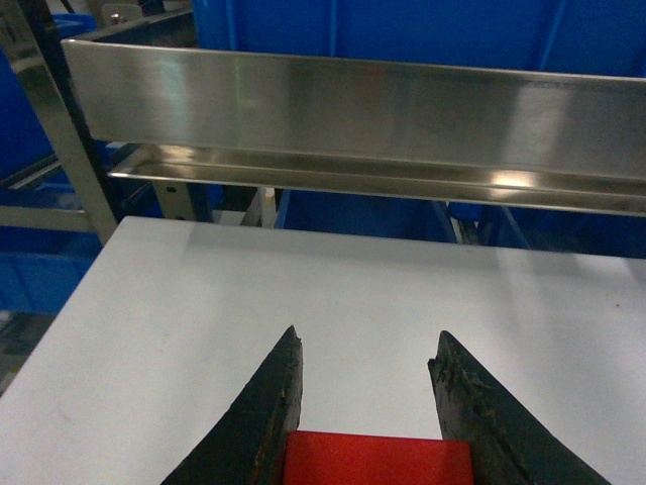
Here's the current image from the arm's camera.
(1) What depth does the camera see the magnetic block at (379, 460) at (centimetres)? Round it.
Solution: Around 7 centimetres
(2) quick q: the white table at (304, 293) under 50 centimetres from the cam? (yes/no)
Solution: Yes
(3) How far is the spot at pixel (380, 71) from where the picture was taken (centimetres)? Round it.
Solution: Around 26 centimetres
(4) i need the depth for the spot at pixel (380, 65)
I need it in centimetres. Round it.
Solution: Around 26 centimetres
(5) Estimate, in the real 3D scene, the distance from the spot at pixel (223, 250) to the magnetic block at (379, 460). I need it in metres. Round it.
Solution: Around 0.35 metres
